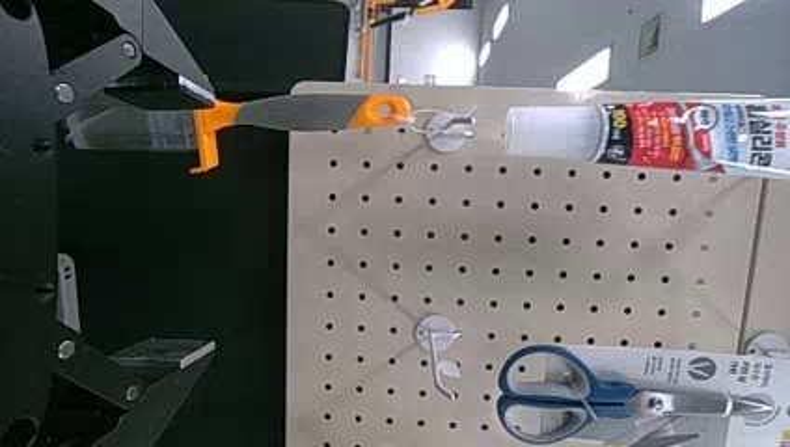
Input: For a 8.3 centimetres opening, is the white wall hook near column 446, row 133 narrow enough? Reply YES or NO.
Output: YES
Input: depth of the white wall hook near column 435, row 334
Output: 35.2 centimetres
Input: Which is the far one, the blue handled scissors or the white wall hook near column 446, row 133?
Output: The white wall hook
